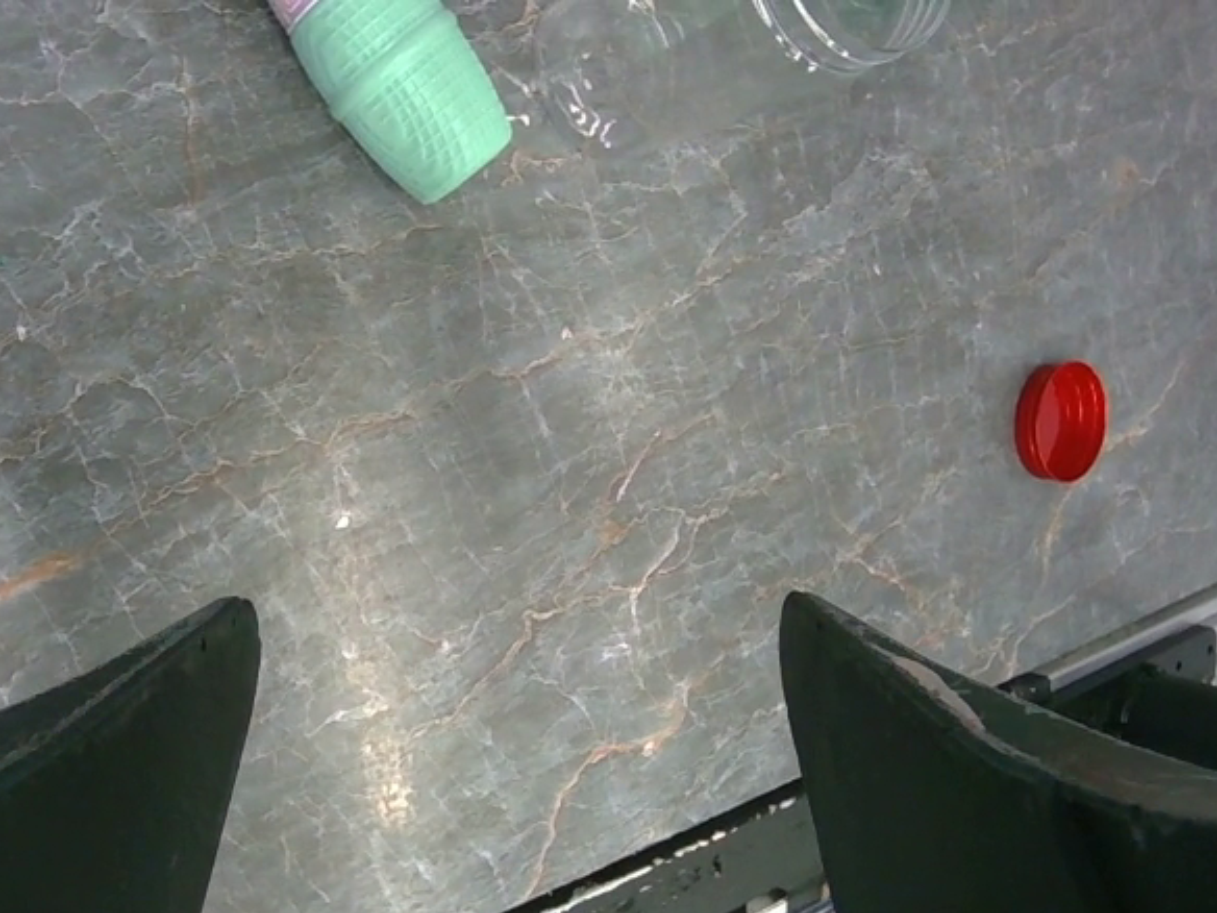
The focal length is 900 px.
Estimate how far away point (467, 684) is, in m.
0.323
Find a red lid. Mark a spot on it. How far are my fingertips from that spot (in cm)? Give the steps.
Where the fingertips would meet: pixel (515, 616), depth ≈ 14.9 cm
Red lid: pixel (1061, 407), depth ≈ 47.4 cm
Ahead = object depth − fingertip depth = 47.4 − 14.9 = 32.5 cm
Right of the fingertips ≈ 28.5 cm
Down from the fingertips ≈ -6.9 cm
Distance = √(ahead² + right² + down²) = √(32.5² + 28.5² + (-6.9)²) = 43.8 cm
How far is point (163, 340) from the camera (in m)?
0.261
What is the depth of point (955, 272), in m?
0.432
